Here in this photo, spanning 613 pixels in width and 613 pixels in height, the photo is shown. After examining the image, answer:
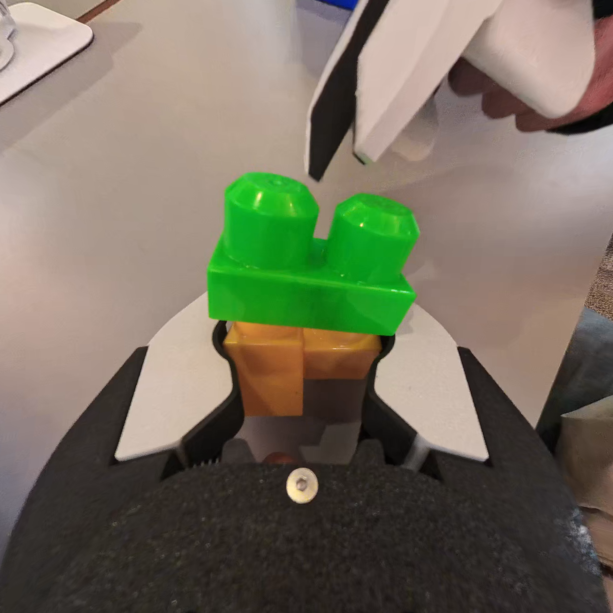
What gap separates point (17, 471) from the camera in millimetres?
148

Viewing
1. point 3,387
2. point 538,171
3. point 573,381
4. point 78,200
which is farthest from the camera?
point 573,381

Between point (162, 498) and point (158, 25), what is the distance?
47.2 cm

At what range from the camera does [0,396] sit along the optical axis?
0.164 meters

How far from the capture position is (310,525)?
0.144ft

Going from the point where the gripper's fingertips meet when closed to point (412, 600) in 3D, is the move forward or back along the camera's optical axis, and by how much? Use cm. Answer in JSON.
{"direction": "back", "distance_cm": 10.6}

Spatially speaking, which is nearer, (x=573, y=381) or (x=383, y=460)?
(x=383, y=460)

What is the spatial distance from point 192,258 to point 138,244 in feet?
0.154

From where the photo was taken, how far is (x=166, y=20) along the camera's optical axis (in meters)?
0.306

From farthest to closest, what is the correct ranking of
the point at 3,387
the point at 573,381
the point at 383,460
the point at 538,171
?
the point at 573,381 > the point at 538,171 > the point at 3,387 > the point at 383,460

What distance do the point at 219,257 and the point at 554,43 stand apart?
10.3 cm

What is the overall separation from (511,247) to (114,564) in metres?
0.232

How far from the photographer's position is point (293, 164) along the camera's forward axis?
0.707 ft

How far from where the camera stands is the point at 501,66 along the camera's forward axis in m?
0.064

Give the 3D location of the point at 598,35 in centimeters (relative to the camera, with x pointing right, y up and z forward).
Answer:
(10.3, 9.6, 9.1)

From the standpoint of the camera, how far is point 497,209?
187 mm

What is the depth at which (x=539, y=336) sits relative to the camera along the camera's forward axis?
0.155 metres

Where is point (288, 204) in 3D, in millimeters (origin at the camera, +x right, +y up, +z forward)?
(-5, 27, 67)

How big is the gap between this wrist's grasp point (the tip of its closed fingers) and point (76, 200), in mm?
223

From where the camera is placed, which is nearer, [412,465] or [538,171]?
[412,465]

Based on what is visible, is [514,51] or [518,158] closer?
[514,51]

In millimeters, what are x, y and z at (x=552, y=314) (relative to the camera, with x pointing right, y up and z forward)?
(152, -5, 159)

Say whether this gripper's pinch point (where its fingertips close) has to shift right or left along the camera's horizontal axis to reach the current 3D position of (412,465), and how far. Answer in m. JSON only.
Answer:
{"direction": "right", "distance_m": 0.028}

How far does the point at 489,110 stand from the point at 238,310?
0.553 feet

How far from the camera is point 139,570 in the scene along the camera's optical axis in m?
0.039

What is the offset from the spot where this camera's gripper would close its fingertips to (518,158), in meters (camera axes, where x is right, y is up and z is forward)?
(0.167, 0.106, 0.058)

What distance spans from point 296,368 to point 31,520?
0.232 feet
